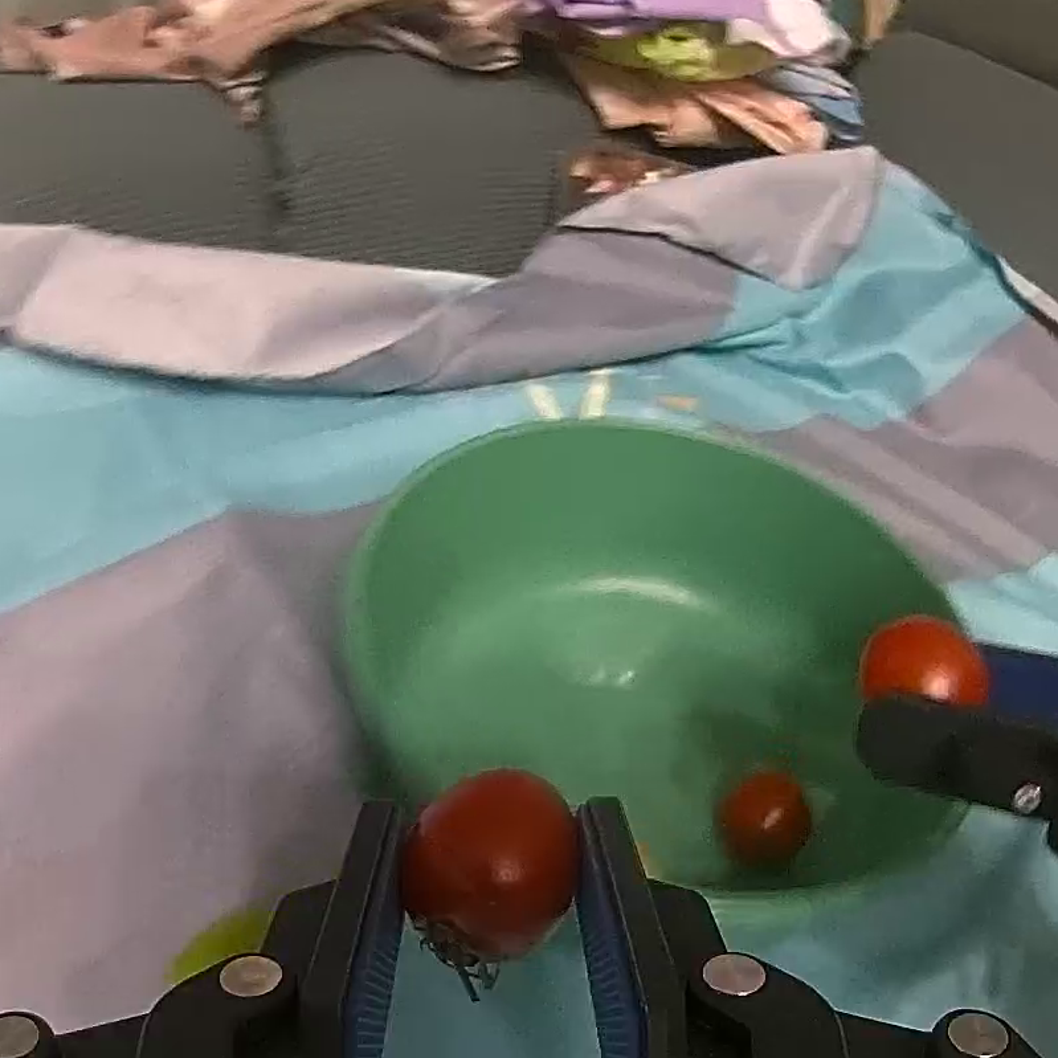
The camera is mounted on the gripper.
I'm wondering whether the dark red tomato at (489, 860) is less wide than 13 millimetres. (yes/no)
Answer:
No
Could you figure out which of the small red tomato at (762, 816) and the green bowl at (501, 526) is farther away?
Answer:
green bowl
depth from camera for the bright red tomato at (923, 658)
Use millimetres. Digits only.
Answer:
152
